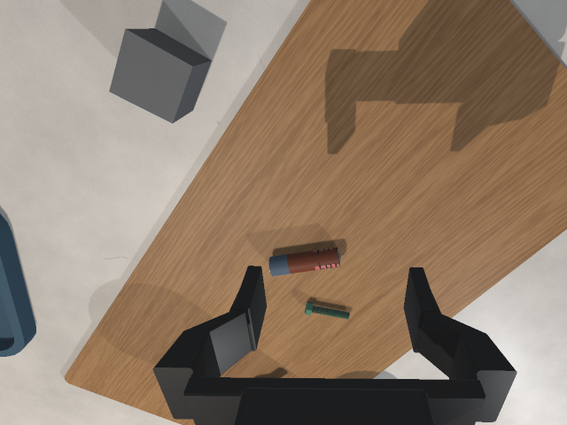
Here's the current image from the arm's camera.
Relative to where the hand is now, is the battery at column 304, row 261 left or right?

Left

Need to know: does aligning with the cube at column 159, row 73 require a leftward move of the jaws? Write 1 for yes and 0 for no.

1

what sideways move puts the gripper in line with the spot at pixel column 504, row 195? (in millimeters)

Right: 116 mm

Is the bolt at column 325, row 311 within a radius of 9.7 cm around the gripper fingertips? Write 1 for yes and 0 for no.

0

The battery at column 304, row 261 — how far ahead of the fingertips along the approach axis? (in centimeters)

7.3 cm

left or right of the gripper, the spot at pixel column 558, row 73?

Right

